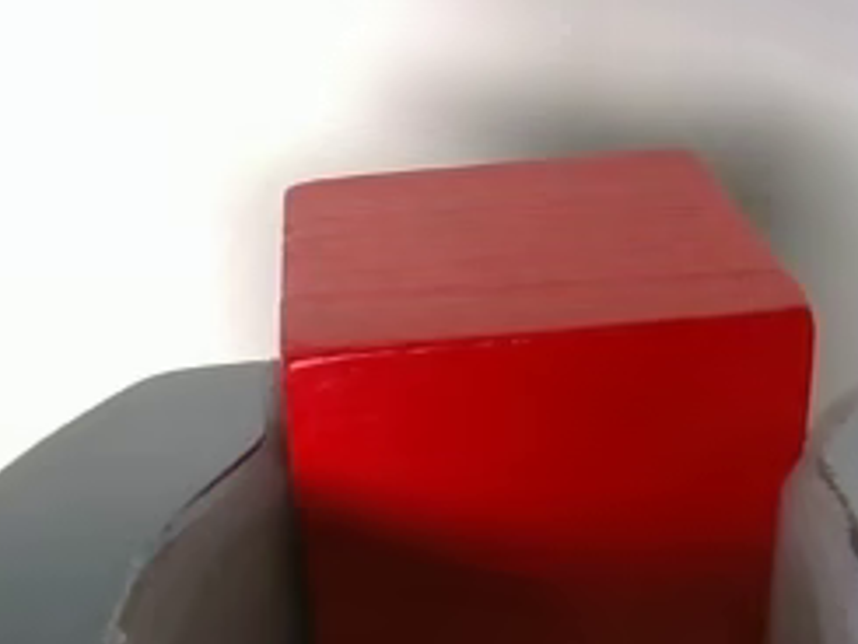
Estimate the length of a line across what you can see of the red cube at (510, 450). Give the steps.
Physical size ~ 3.9 cm
Edges: (288, 469), (808, 425)
Apparent size = sqrt((808 - 288)**2 + (469 - 425)**2) = 522 px
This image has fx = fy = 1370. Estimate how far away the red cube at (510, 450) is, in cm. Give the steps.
Distance from the camera = focal length * physical size / apparent size = 1370 * 3.9 / 522 = 10.2 cm
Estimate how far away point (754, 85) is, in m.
0.201
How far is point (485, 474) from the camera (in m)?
0.104
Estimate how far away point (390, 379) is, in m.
0.101
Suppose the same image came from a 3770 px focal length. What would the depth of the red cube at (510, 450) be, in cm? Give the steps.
Distance from the camera = focal length * physical size / apparent size = 3770 * 3.9 / 522 = 28.2 cm
